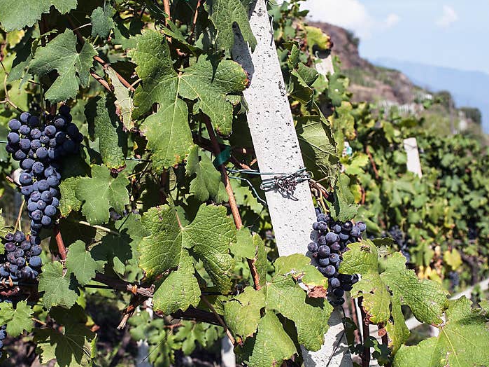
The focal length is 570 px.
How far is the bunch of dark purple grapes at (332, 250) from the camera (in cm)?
147.1
